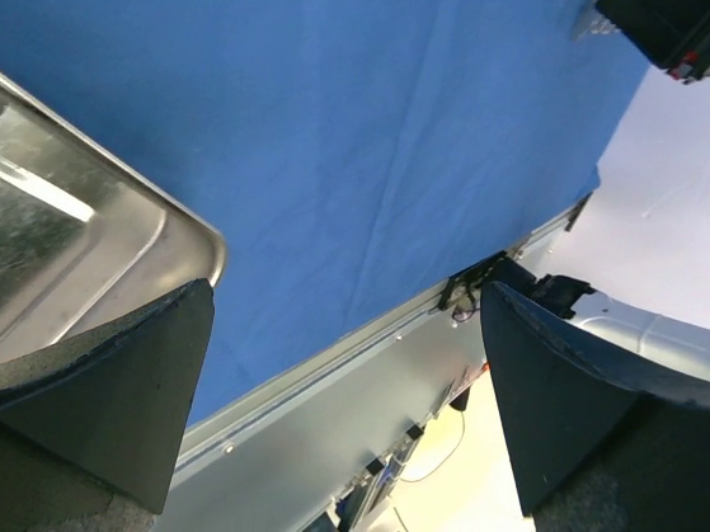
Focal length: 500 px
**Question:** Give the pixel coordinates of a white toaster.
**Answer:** I can't spot any white toaster.

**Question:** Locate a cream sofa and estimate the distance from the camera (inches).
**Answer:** This photo doesn't show any cream sofa.

